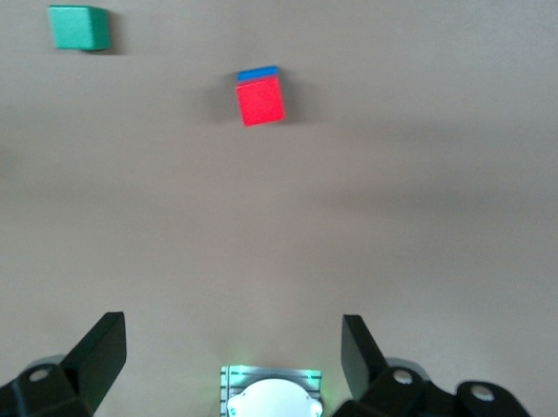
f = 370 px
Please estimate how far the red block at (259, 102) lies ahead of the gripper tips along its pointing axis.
Close to 28.1 centimeters.

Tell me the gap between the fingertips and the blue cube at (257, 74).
That's about 35.3 centimeters.

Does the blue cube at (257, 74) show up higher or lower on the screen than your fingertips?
In the photo, the blue cube at (257, 74) appears higher than the fingertips.

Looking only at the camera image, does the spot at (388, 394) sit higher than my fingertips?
No.

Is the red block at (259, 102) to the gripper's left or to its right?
From what I can see, right.

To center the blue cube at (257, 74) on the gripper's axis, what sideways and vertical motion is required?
Move 0.8 centimeters right and 16.7 centimeters up.

